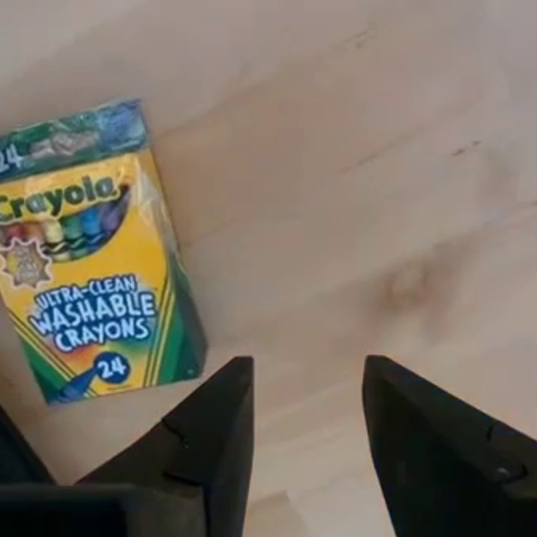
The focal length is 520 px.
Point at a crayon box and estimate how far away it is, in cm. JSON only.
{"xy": [82, 274], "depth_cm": 20.1}
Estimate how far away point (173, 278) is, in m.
0.21
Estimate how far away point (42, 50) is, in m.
0.20
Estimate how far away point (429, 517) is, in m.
0.07
